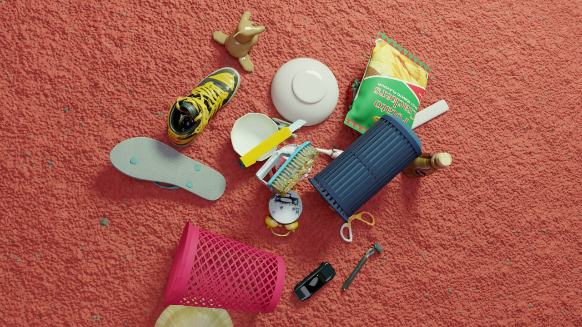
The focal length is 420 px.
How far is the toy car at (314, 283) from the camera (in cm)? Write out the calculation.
Opposite edges: (297, 296), (332, 266)
Actual span parallel to the image plane ≈ 11.2 cm
Span in pixels = √((332 − 297)² + (296 − 266)²) = 46 px
Depth = focal length × actual span / span in pixels = 420 × 11.2 / 46 = 102.3 cm
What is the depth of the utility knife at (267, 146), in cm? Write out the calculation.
Opposite edges: (240, 165), (304, 120)
Actual span parallel to the image plane ≈ 18.4 cm
Span in pixels = √((304 − 240)² + (165 − 120)²) = 78 px
Depth = focal length × actual span / span in pixels = 420 × 18.4 / 78 = 99.1 cm
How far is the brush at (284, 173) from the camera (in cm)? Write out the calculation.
Opposite edges: (265, 185), (310, 142)
Actual span parallel to the image plane ≈ 13.5 cm
Span in pixels = √((310 − 265)² + (185 − 142)²) = 62 px
Depth = focal length × actual span / span in pixels = 420 × 13.5 / 62 = 91.5 cm
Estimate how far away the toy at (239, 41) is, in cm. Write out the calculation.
Opposite edges: (213, 32), (252, 71)
Actual span parallel to the image plane ≈ 13.4 cm
Span in pixels = √((252 − 213)² + (71 − 32)²) = 55 px
Depth = focal length × actual span / span in pixels = 420 × 13.4 / 55 = 102.3 cm
